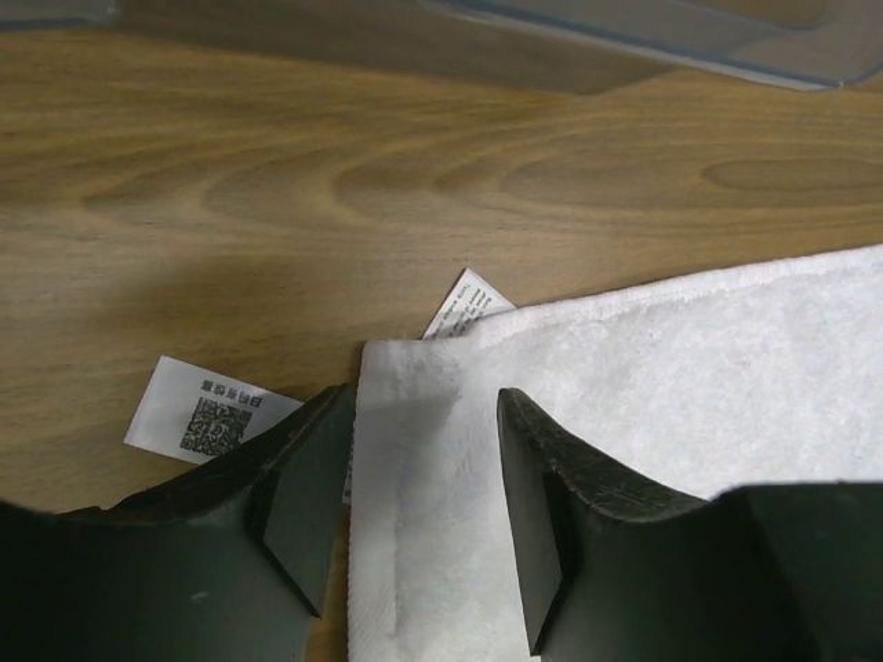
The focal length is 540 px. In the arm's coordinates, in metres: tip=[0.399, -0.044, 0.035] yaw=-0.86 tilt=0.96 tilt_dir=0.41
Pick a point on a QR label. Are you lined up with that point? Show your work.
QR label: at (209, 415)
Spot straight below the gripper: (403, 392)
Offset right in the picture ~ -0.056 m
Offset up in the picture ~ -0.005 m
Picture right, in the arm's axes = (cos(yaw), sin(yaw)) = (cos(-0.86), sin(-0.86)) = (0.652, -0.758)
Picture up, in the arm's axes = (-sin(yaw), cos(yaw)) = (0.758, 0.652)
Move = offset right * picture right + offset up * picture up = -0.056 * (0.652, -0.758) + (-0.005) * (0.758, 0.652) = (-0.040, 0.039) m
Goal = tip + move = (0.399, -0.044) + (-0.040, 0.039) = (0.359, -0.005) m
Distance to move = sqrt((-0.040)**2 + 0.039**2) = 0.056 m
Lined up (within 0.02 m)? 0.056 >= 0.02, so no
